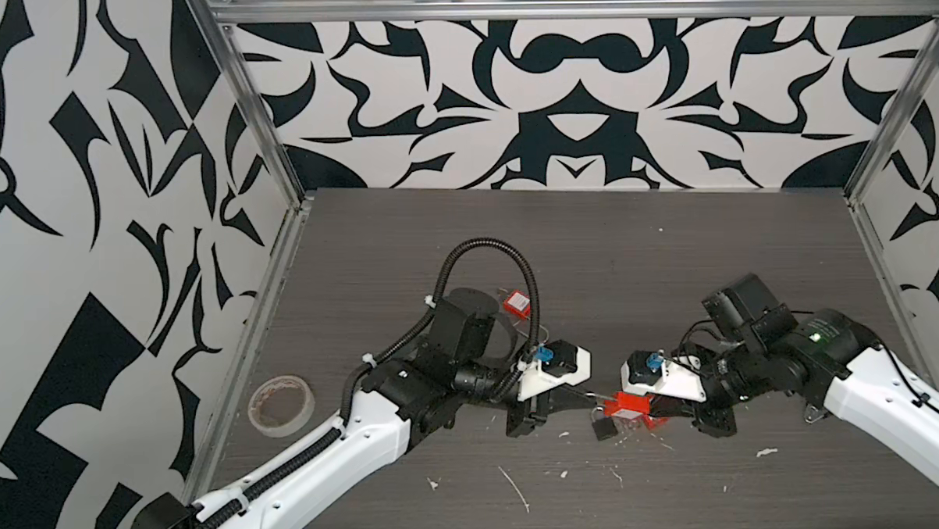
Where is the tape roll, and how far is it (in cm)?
(308, 401), 92.7 cm
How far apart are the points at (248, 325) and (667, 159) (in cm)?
88.6
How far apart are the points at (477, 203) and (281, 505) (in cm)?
86.7
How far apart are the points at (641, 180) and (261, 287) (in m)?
0.80
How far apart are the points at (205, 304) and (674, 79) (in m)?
0.90
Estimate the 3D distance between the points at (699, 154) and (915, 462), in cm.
83.0
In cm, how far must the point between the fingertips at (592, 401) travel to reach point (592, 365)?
10.8
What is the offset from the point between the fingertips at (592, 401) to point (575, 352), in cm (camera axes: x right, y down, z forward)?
-2.5, -7.5, -9.6
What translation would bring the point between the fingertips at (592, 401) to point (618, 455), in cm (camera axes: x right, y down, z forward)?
5.0, 12.3, 16.3
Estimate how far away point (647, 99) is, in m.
1.13
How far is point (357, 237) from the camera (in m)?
1.26
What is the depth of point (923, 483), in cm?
49.1
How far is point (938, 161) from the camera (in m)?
1.04
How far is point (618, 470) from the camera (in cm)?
87.9
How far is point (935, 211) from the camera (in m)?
1.05
